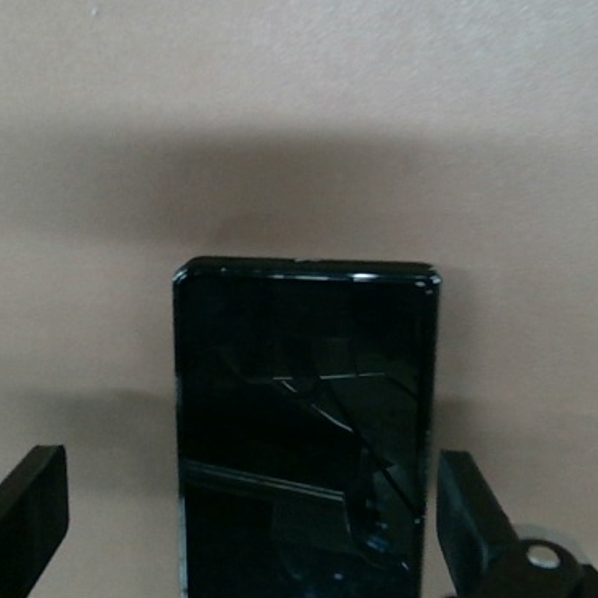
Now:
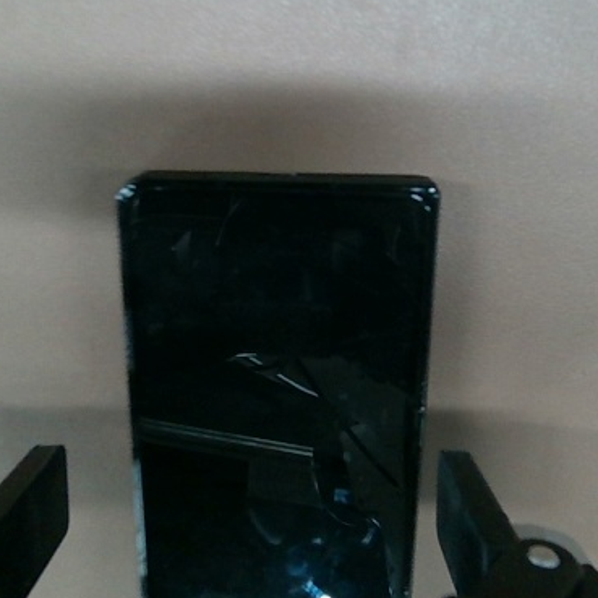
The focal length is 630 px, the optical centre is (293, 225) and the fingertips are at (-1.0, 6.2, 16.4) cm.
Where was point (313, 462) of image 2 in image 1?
[344, 503]
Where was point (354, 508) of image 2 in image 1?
[387, 553]
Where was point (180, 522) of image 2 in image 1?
[218, 556]
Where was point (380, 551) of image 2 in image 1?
[395, 587]
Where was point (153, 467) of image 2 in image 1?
[195, 507]
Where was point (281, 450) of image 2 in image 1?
[312, 494]
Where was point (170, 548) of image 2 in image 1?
[209, 580]
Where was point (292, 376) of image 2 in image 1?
[327, 409]
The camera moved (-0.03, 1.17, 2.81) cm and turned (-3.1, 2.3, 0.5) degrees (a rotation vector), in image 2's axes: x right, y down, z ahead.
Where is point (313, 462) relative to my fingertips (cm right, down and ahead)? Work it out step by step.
Same point in image 1: (344, 503)
Lens distortion: small
Without the rotation = (344, 503) rotated by (3.1, -2.3, -0.5) degrees = (320, 462)
Parallax in x = 320 - 313 = 7 px, too small to triangulate
Estimated depth ≈ 15.0 cm
Right of the camera = (x - centre x) * depth / focal length = (313 - 293) * 15.0 / 630 = 0.5 cm
Down from the camera = (y - centre y) * depth / focal length = (462 - 225) * 15.0 / 630 = 5.6 cm
Offset = (right, down, depth) - fingertips = (0.5, 5.6, 15.0) - (-1.0, 6.2, 16.4) = (1.5, -0.6, -1.4) cm
Would the fingertips close on that exact spot? yes
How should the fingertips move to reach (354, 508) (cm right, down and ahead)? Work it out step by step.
Same point in image 1: (387, 553)
Lens distortion: small
Without the rotation = (387, 553) rotated by (3.1, -2.3, -0.5) degrees = (362, 509)
Parallax in x = 362 - 354 = 8 px, too small to triangulate
Estimated depth ≈ 15.3 cm
Right of the camera = (x - centre x) * depth / focal length = (354 - 293) * 15.3 / 630 = 1.5 cm
Down from the camera = (y - centre y) * depth / focal length = (508 - 225) * 15.3 / 630 = 6.9 cm
Offset = (right, down, depth) - fingertips = (1.5, 6.9, 15.3) - (-1.0, 6.2, 16.4) = (2.5, 0.7, -1.1) cm
Would the fingertips close on that exact spot? maybe
